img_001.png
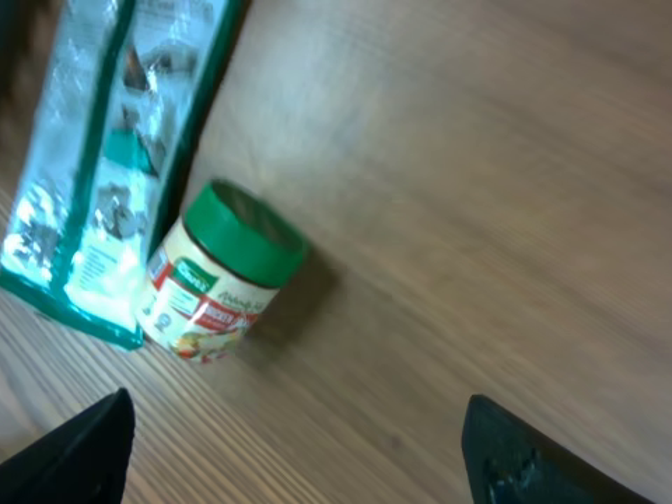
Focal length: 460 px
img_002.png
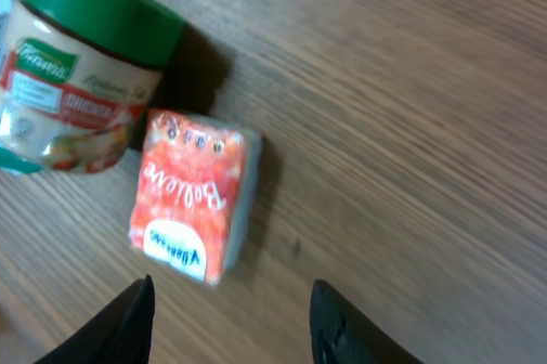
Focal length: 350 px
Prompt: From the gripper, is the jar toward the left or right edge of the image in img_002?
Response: left

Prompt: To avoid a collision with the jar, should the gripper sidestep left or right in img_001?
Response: right

